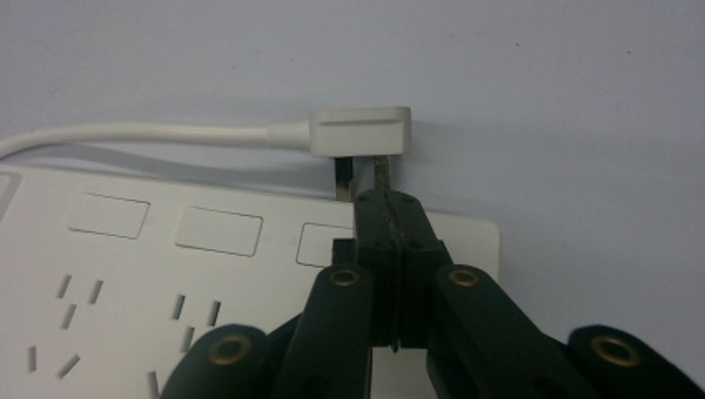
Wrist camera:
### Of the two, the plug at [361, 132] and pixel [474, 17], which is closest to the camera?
The plug at [361, 132] sits closer.

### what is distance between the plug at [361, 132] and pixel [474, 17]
It's about 10.1 cm.

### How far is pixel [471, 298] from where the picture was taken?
Roughly 6.6 cm from the viewpoint.

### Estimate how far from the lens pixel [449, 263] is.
Roughly 7.8 cm.

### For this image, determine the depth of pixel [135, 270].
12.3 cm from the camera.

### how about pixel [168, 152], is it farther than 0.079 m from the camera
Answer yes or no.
yes

